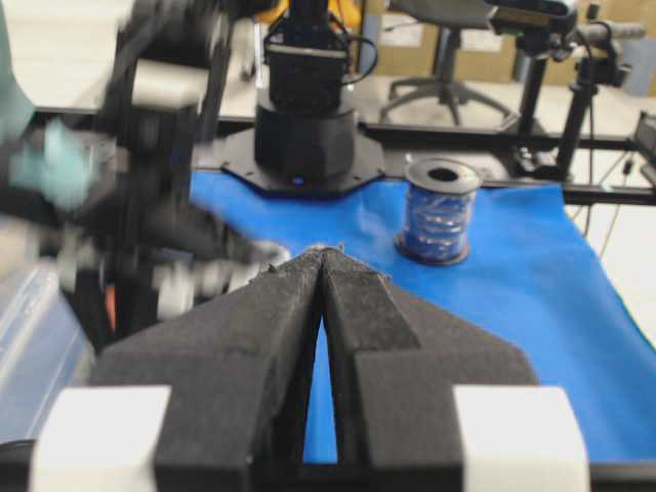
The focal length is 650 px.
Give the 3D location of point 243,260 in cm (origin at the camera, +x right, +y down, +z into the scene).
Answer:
(-4.0, 1.0, 35.6)

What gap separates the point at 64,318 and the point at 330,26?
39.1cm

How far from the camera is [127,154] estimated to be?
313 millimetres

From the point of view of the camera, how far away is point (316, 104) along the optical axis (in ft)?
2.180

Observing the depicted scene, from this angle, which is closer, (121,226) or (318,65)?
(121,226)

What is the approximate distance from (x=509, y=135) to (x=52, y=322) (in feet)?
1.992

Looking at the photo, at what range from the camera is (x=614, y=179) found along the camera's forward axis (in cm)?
78.1

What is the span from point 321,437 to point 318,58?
0.367 metres

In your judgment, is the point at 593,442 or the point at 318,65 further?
the point at 318,65

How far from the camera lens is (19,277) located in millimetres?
515

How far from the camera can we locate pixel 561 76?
3.070 m

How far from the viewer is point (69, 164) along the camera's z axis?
294 millimetres

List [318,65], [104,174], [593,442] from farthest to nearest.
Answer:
1. [318,65]
2. [593,442]
3. [104,174]

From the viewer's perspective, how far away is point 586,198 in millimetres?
753

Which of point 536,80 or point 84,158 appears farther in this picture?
point 536,80

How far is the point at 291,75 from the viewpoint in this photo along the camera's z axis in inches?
25.44

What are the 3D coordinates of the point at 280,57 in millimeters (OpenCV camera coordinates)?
(-35, -180, 636)

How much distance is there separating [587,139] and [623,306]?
375mm

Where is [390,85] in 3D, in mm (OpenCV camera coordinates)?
(330, -699, 2915)

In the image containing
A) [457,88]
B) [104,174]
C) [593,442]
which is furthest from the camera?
[457,88]

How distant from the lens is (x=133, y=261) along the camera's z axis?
0.314 m

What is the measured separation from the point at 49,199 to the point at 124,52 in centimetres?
8.3
